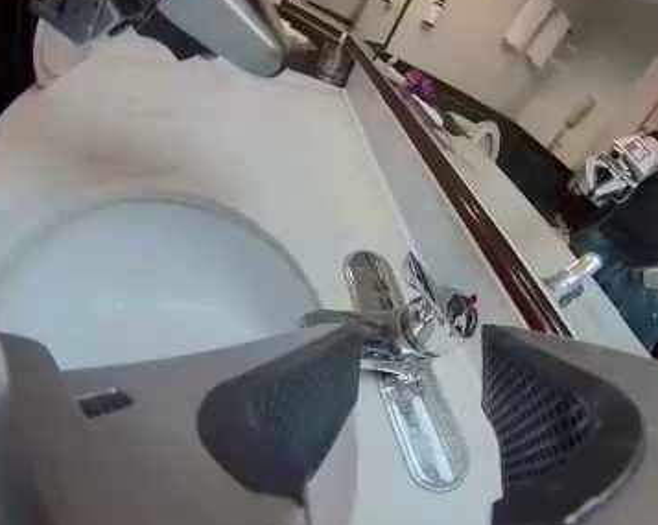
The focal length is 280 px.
Check whether the faucet at (397, 328) lies at a greater depth than pixel (568, 146). Answer: No
Which lies at the greater depth: pixel (590, 128) or pixel (351, 39)? Answer in a sentence. Answer: Of pixel (590, 128) and pixel (351, 39), the one sitting further away is pixel (590, 128).
Could you work out the distance between pixel (371, 406) and pixel (496, 253)? Answer in a sentence. Answer: As the crow flies, pixel (371, 406) to pixel (496, 253) is 0.200 meters.
